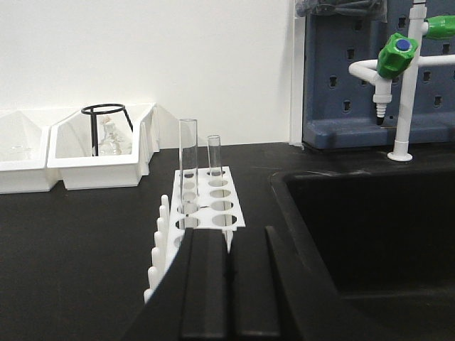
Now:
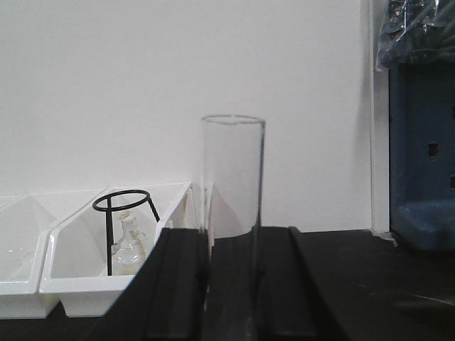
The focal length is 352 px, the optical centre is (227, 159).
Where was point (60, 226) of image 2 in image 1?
[58, 124]
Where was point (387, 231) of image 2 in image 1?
[300, 142]
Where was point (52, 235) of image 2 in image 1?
[53, 129]
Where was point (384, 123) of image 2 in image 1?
[301, 61]
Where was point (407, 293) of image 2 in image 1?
[302, 170]
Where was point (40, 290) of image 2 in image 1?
[48, 166]
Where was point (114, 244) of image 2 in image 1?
[98, 141]
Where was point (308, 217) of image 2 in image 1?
[245, 132]
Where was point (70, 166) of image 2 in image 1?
[53, 86]
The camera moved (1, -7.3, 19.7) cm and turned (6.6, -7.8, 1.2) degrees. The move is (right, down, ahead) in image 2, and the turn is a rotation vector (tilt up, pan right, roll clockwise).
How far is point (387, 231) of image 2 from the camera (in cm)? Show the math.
Same point in image 1: (300, 142)
Lens distortion: small
With the camera's turn undone = (300, 142) rotated by (-6.6, 7.8, -1.2) degrees = (352, 181)
Parallax in y = 181 - 231 = -50 px
Pixels from centre = 181 - 159 = 22 px
Depth = (focal length * move down - pixels from centre * move ahead) / parallax = (352 * (-7.3) - 22 * 19.7) / (-50) = (-2569.6 - 433.4) / (-50) = -3003 / (-50) = 60.1 cm
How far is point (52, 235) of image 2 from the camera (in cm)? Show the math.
Same point in image 1: (53, 129)
Lens distortion: small
With the camera's turn undone = (53, 129) rotated by (-6.6, 7.8, -1.2) degrees = (109, 173)
Parallax in y = 173 - 235 = -62 px
Pixels from centre = 173 - 159 = 14 px
Depth = (focal length * move down - pixels from centre * move ahead) / parallax = (352 * (-7.3) - 14 * 19.7) / (-62) = (-2569.6 - 275.8) / (-62) = -2845.4 / (-62) = 45.9 cm
